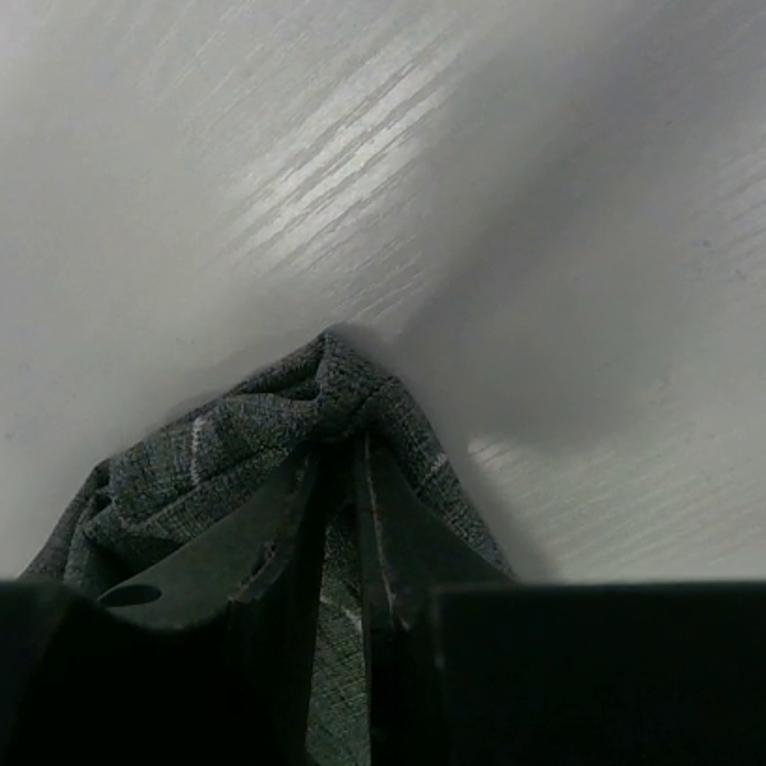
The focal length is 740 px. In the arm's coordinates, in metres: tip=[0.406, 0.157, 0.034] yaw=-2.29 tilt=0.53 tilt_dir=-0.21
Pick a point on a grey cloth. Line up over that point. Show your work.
Grey cloth: at (162, 491)
Going straight down, the gripper lands at: (341, 456)
Gap right in the image ≈ -0.041 m
Gap up in the image ≈ -0.013 m
Image right, in the arm's axes = (cos(yaw), sin(yaw)) = (cos(-2.29), sin(-2.29)) = (-0.659, -0.752)
Image up, in the arm's axes = (-sin(yaw), cos(yaw)) = (0.752, -0.659)
Move = gap right · image right + gap up · image up = -0.041 · (-0.659, -0.752) + (-0.013) · (0.752, -0.659) = (0.017, 0.039) m
Target = tip + move = (0.406, 0.157) + (0.017, 0.039) = (0.423, 0.196) m
Length of the move = √(0.017² + 0.039²) = 0.043 m
Lined up before moving (within 0.02 m)? 0.043 ≥ 0.02, so no
